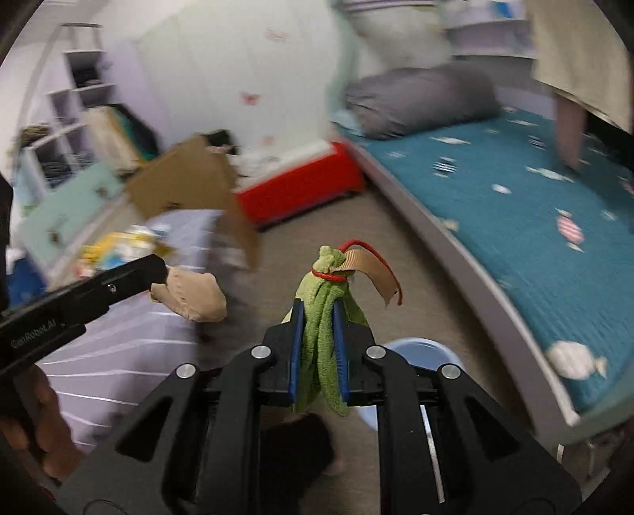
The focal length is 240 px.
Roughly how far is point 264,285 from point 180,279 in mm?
1201

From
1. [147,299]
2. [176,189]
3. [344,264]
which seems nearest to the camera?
[344,264]

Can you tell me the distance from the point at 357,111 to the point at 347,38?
75.4 cm

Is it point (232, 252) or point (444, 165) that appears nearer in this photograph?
point (232, 252)

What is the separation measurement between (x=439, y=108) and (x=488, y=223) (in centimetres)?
83.8

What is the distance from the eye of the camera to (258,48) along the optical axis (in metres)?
1.253

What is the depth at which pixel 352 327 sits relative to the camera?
0.305 feet

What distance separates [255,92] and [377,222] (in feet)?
4.027

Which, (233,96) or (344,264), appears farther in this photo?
(233,96)

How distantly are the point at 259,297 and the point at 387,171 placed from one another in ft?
2.889

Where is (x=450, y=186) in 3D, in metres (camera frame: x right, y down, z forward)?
(0.414, -0.180, 0.672)

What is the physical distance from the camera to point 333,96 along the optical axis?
1533mm

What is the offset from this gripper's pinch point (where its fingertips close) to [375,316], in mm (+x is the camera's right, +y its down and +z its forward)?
(225, 253, 804)

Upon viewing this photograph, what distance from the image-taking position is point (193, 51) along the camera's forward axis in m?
1.154

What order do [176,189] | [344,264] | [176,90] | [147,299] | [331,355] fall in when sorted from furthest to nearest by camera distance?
[176,90], [176,189], [147,299], [344,264], [331,355]

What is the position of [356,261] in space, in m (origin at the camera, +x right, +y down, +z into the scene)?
(0.020, 0.009, 0.124)

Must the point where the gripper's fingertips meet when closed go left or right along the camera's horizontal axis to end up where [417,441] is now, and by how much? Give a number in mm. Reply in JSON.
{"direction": "right", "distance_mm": 22}

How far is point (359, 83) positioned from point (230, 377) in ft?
5.698

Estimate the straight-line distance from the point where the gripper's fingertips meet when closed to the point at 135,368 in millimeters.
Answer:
198

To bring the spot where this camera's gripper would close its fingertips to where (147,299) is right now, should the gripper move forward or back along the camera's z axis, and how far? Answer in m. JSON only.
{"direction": "forward", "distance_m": 0.107}

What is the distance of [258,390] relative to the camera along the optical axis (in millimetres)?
61

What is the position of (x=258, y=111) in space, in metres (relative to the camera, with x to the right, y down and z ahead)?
(-0.431, -0.951, 1.533)

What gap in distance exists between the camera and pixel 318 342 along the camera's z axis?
0.330ft

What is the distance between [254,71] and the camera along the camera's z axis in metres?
1.353

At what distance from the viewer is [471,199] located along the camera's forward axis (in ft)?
1.945

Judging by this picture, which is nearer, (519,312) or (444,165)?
(519,312)

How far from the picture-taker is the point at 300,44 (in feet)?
4.190
